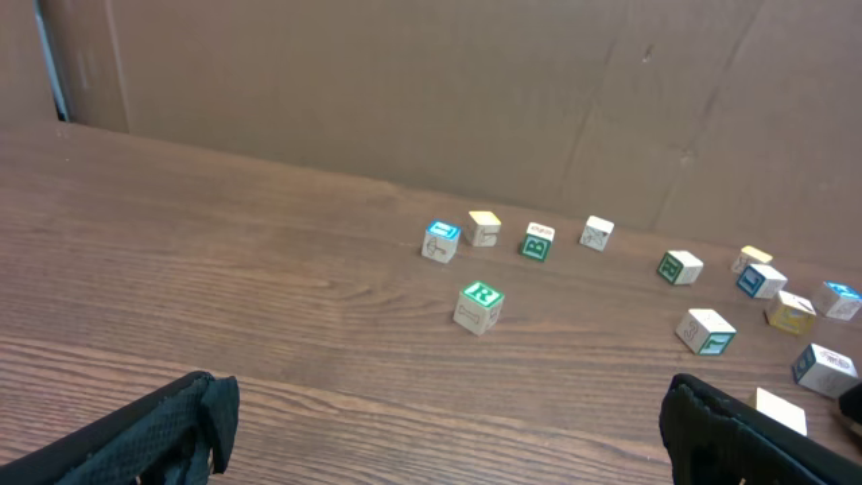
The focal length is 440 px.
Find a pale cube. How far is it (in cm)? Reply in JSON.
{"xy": [705, 330], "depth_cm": 39.1}
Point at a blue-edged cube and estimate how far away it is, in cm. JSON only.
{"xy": [761, 282], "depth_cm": 49.6}
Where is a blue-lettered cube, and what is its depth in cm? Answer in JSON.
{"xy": [441, 233], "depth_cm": 45.0}
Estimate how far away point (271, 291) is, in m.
0.37
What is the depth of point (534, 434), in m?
0.30
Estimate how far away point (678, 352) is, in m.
0.40
